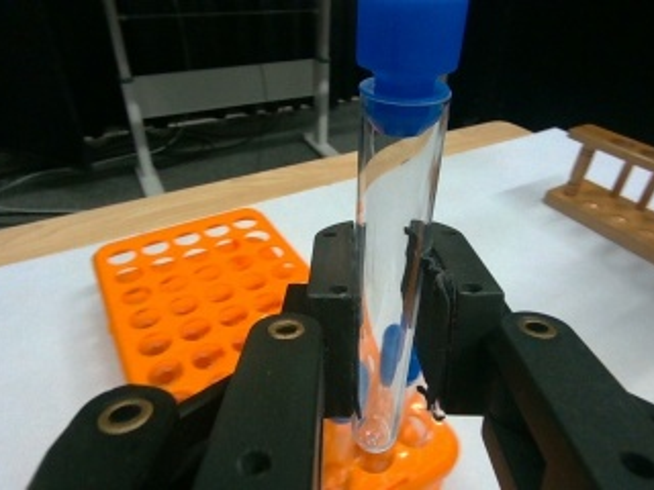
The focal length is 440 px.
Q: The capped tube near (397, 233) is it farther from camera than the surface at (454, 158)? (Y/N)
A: N
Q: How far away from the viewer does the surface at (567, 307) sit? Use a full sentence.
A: The surface at (567, 307) appears at a camera distance of 34.6 cm.
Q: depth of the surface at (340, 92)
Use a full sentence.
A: The scene depth at the surface at (340, 92) is 244.7 cm.
